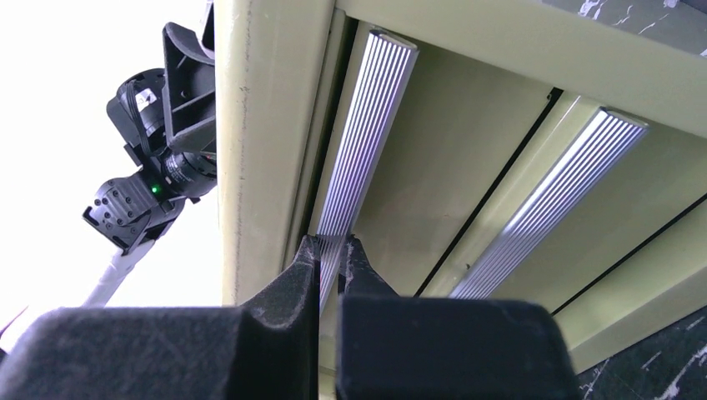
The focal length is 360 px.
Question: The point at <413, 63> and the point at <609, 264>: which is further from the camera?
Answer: The point at <609, 264>

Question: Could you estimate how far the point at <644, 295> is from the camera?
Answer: 12.9 centimeters

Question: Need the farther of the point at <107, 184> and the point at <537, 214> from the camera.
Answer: The point at <107, 184>

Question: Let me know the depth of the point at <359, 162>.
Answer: 11.5 centimeters

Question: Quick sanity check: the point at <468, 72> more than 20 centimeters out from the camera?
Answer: No

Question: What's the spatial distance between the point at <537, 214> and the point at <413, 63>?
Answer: 6.1 centimeters

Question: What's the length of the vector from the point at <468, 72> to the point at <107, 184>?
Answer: 36.2 centimeters

